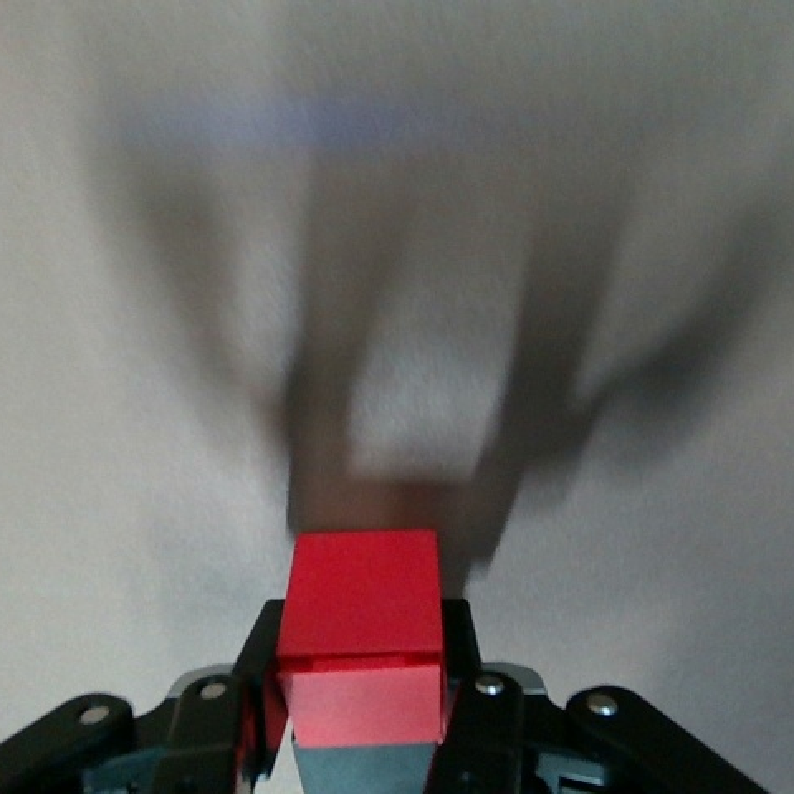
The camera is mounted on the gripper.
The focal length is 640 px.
Any idea how wide the red cube is? Answer in cm. Answer in JSON.
Answer:
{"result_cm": 3.4}
Estimate depth: the red cube. Answer in cm. Answer in JSON.
Answer:
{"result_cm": 13.0}
What does the red cube measure lengthwise? Answer in cm. Answer in JSON.
Answer:
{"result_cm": 4.8}
